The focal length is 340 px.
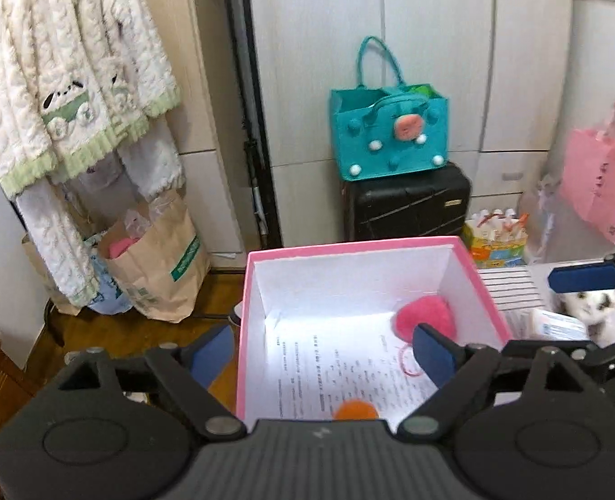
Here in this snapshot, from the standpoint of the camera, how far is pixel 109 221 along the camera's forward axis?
122.2 cm

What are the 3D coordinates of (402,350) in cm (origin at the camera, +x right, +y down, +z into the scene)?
(10.1, 10.8, 34.0)

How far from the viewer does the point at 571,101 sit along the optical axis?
0.832m

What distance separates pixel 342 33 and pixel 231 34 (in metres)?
0.397

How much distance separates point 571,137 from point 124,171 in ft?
5.037

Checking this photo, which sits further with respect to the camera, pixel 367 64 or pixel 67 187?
pixel 67 187

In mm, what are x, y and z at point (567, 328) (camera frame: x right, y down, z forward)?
(310, 95, 306)

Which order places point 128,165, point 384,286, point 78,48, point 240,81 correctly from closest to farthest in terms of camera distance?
1. point 384,286
2. point 78,48
3. point 128,165
4. point 240,81

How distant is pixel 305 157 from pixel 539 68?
859mm

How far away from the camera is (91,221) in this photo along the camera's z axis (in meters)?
1.189

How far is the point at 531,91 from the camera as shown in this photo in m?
0.857

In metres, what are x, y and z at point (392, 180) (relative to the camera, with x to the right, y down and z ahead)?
(0.221, -0.181, 0.847)

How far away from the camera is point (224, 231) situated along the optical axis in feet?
4.154

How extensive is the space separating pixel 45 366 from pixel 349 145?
4.577 feet

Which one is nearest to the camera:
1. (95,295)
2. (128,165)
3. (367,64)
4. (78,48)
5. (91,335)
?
(78,48)

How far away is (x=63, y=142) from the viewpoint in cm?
53.5

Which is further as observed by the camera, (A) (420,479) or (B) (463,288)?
(B) (463,288)

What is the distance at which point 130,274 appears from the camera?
86.7 cm

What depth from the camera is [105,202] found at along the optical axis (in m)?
1.151

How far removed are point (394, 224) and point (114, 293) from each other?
2.978ft

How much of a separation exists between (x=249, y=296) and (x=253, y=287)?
0.66 inches

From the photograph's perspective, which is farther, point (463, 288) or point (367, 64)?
point (367, 64)

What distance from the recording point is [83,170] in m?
0.589
